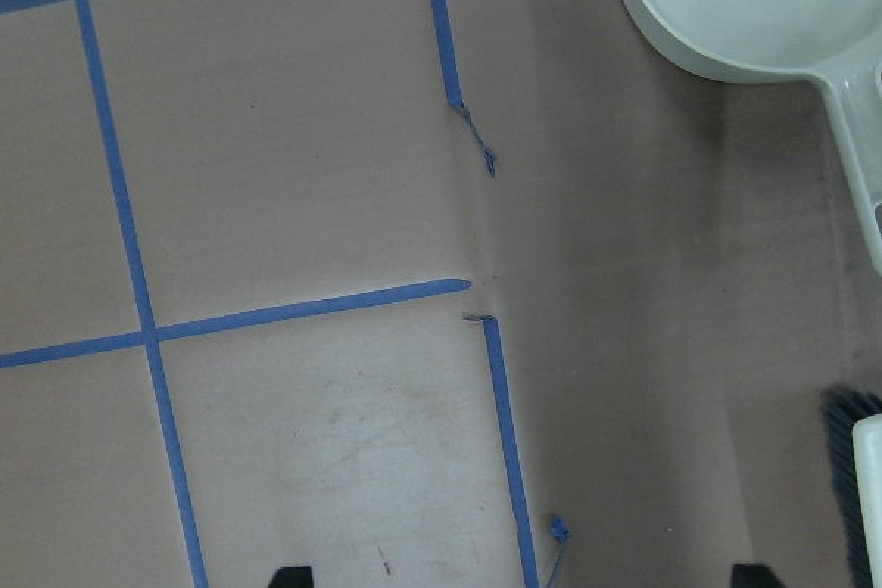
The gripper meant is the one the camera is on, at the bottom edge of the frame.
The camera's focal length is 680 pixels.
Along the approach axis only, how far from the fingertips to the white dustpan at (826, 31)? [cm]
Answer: ~32 cm
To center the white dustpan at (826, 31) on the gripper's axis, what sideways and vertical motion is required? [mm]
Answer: right by 217 mm, up by 224 mm
